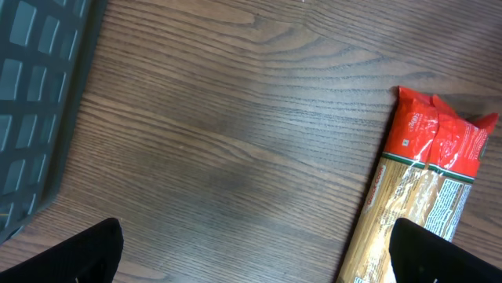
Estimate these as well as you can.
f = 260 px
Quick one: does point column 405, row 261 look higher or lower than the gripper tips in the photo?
lower
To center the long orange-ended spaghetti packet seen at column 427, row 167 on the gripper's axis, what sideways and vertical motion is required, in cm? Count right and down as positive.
(15.7, 4.7)
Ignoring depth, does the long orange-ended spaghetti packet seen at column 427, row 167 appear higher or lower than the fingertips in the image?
higher
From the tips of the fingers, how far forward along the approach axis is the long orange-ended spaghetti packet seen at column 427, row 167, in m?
0.121
